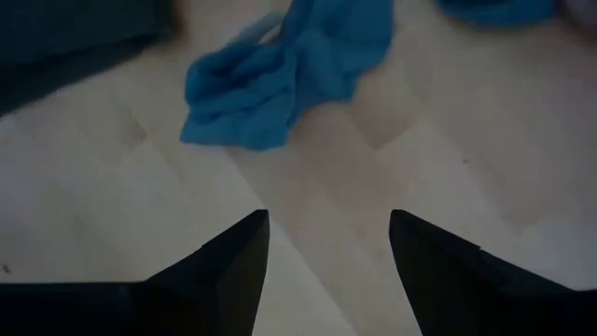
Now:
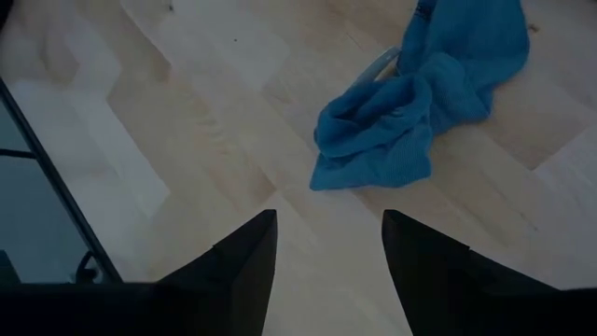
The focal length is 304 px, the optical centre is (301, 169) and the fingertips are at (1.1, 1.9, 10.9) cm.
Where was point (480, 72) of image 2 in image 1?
[348, 56]
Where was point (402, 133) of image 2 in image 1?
[263, 100]
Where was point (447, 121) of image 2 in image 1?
[313, 97]
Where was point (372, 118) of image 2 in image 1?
[245, 79]
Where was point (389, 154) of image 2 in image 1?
[251, 118]
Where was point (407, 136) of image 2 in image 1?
[267, 103]
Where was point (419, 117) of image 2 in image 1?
[280, 86]
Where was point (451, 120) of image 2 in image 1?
[318, 96]
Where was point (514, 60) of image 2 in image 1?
[377, 51]
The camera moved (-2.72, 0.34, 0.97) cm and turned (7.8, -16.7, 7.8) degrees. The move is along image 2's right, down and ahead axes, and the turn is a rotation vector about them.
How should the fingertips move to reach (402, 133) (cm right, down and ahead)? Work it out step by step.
Same point in image 1: (263, 100)
Lens distortion: small
Corrected for the turn = (263, 100) rotated by (-7.8, 16.7, -7.8) degrees = (346, 142)
Parallax in x = 346 - 402 = -56 px
Pixels from centre = 346 - 301 = 45 px
Depth = (focal length × move right - pixels from centre × move ahead) / parallax = (304 × (-2.72) - 45 × 0.97) / (-56) = (-826.88 - 43.65) / (-56) = -870.53 / (-56) = 15.5 cm
Right of the camera = (x - centre x) × depth / focal length = (402 - 301) × 15.5 / 304 = 5.1 cm
Down from the camera = (y - centre y) × depth / focal length = (133 - 169) × 15.5 / 304 = -1.8 cm
Offset = (right, down, depth) - fingertips = (5.1, -1.8, 15.5) - (1.1, 1.9, 10.9) = (4.0, -3.7, 4.6) cm
Between the fingers? no
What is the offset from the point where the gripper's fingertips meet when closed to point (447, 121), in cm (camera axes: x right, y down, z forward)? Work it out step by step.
Same point in image 1: (313, 97)
Lens distortion: small
Corrected for the turn = (313, 97) rotated by (-7.8, 16.7, -7.8) degrees = (396, 130)
Parallax in x = 396 - 447 = -51 px
Pixels from centre = 396 - 301 = 95 px
Depth = (focal length × move right - pixels from centre × move ahead) / parallax = (304 × (-2.72) - 95 × 0.97) / (-51) = (-826.88 - 92.15) / (-51) = -919.03 / (-51) = 18.0 cm
Right of the camera = (x - centre x) × depth / focal length = (447 - 301) × 18.0 / 304 = 8.6 cm
Down from the camera = (y - centre y) × depth / focal length = (121 - 169) × 18.0 / 304 = -2.8 cm
Offset = (right, down, depth) - fingertips = (8.6, -2.8, 18.0) - (1.1, 1.9, 10.9) = (7.5, -4.7, 7.1) cm
Between the fingers? no
